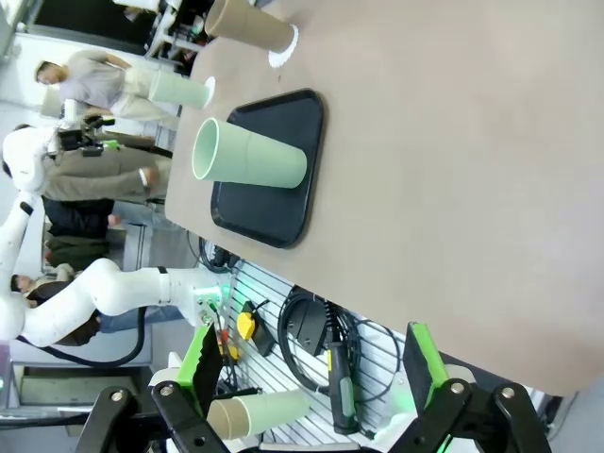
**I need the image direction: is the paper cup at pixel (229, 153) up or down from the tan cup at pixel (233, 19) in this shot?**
down

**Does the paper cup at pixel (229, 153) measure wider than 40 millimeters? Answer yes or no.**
Yes

